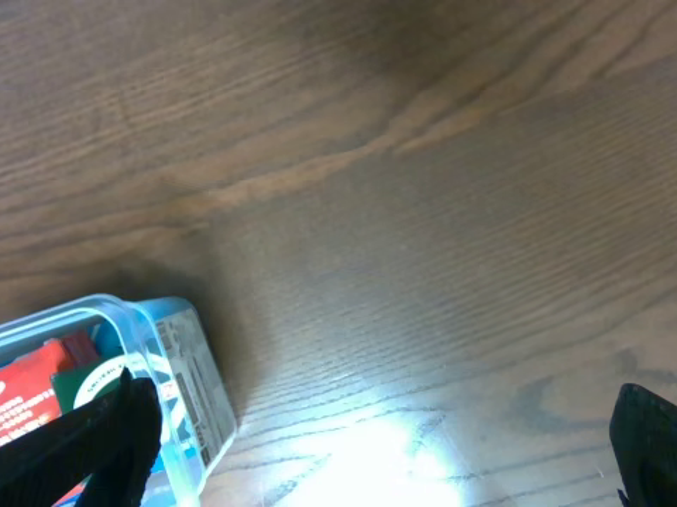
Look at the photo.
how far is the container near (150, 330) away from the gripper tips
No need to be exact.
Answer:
Around 21 centimeters.
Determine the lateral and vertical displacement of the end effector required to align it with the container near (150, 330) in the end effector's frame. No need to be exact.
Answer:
13 centimeters to the left, 7 centimeters down.
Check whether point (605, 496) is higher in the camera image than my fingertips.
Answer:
No.
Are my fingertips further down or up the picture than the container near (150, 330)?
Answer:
Down.
